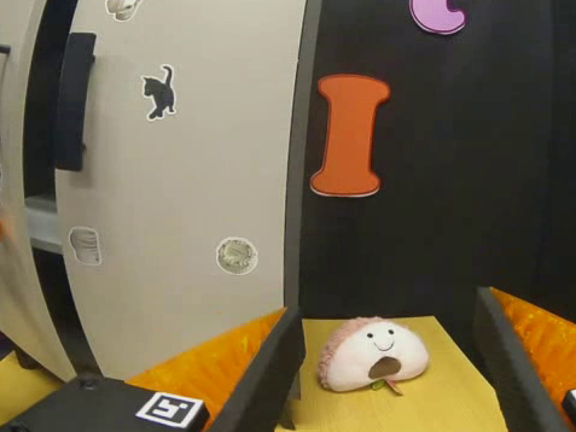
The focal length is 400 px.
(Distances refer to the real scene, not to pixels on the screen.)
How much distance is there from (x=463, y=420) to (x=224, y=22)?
0.742 m

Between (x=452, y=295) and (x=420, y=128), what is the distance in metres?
0.513

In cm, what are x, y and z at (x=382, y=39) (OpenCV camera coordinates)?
(21.4, -47.8, 80.9)

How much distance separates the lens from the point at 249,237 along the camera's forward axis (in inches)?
16.27

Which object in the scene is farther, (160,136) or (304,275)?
(304,275)

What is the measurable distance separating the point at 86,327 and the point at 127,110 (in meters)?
0.330

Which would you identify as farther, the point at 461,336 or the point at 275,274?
the point at 461,336

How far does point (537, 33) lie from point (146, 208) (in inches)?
41.73

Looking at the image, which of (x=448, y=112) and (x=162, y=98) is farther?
(x=448, y=112)

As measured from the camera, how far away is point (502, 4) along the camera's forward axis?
767 millimetres

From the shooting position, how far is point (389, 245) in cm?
93.0

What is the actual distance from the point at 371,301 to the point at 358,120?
521mm

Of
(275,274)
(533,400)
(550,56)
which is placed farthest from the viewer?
(550,56)

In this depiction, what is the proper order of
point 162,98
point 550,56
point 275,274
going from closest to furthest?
1. point 162,98
2. point 275,274
3. point 550,56

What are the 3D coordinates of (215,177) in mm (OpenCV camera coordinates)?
(-75, -42, 391)

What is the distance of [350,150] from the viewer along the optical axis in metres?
0.874

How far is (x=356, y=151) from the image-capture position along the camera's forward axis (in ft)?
2.873

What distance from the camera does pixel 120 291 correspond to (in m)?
0.429

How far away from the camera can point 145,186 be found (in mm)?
389

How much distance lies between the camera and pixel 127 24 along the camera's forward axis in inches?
13.45

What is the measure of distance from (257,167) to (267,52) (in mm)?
135

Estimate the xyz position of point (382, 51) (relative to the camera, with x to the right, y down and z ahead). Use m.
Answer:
(0.215, -0.443, 0.817)

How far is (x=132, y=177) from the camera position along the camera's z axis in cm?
38.6
